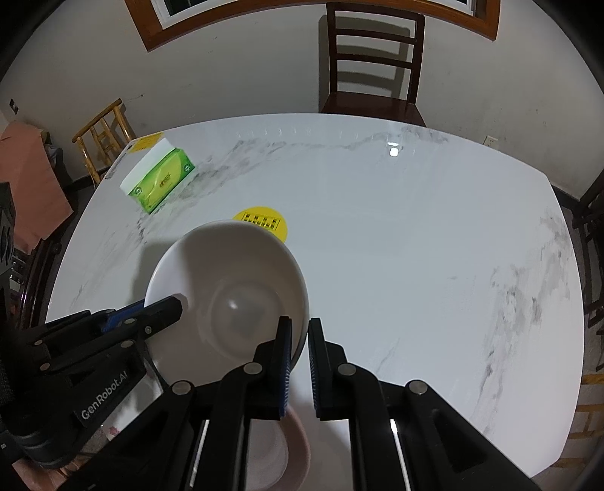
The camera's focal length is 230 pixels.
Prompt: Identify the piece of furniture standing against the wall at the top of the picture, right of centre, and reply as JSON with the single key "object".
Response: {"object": "chair"}

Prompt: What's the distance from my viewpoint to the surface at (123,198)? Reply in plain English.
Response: 43.1 cm from the camera.

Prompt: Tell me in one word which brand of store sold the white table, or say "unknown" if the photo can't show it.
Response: Unknown

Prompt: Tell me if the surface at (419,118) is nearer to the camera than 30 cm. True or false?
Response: False

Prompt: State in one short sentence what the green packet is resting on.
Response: The green packet is on the white table.

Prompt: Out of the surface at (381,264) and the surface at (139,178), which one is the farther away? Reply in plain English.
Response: The surface at (139,178) is further away.

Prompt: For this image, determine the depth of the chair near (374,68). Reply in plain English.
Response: About 68.6 cm.

